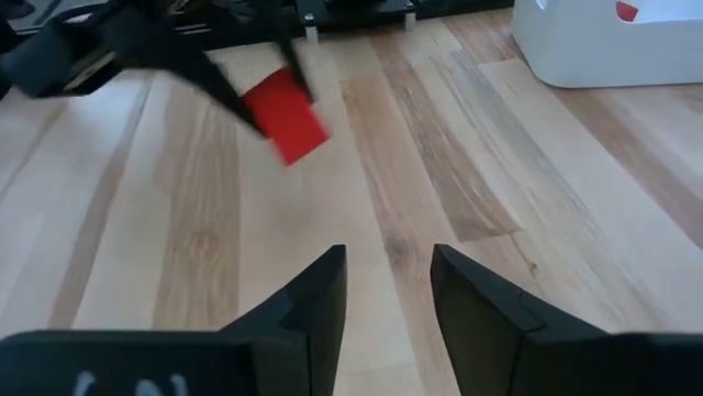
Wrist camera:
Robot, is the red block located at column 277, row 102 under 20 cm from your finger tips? Yes.
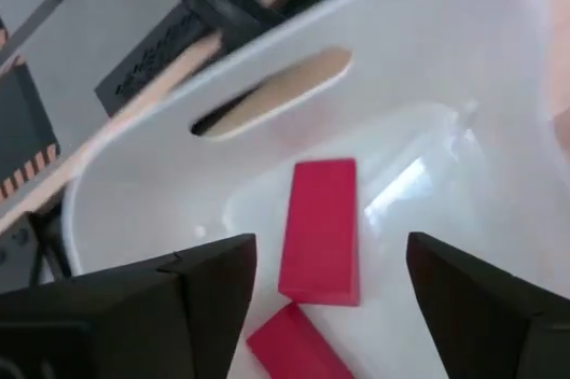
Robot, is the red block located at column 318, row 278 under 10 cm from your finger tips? Yes.
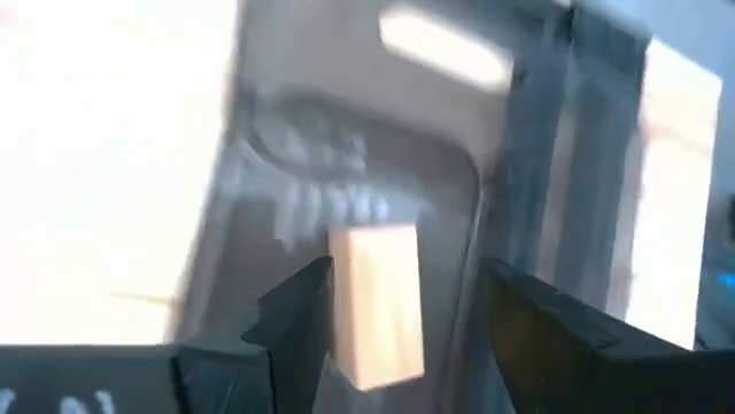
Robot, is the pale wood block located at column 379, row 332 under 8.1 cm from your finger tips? Yes.
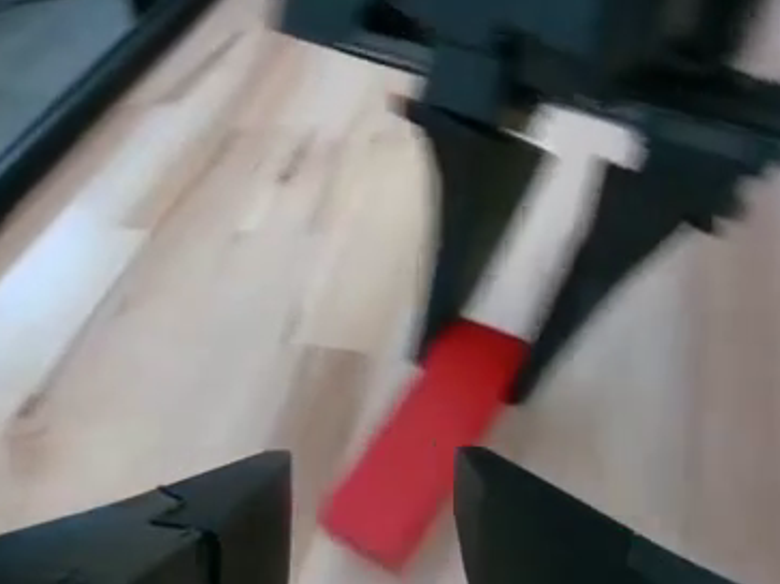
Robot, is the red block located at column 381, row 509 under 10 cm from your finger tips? Yes.
